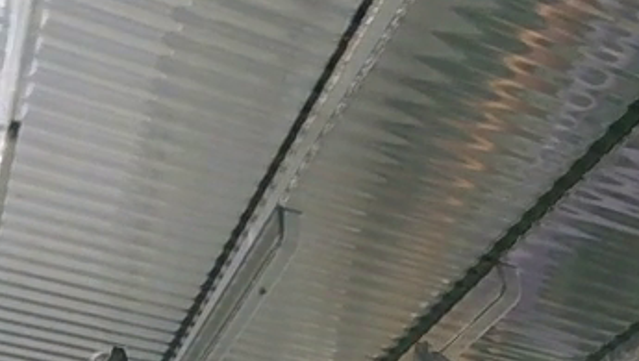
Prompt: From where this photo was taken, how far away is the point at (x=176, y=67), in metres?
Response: 0.136 m

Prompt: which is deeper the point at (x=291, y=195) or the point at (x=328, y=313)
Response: The point at (x=328, y=313)

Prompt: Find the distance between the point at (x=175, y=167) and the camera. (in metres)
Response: 0.151 m

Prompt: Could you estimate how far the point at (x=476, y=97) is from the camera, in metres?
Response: 0.145 m

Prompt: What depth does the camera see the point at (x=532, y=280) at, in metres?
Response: 0.187 m

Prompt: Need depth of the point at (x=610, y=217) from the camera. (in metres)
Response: 0.173 m

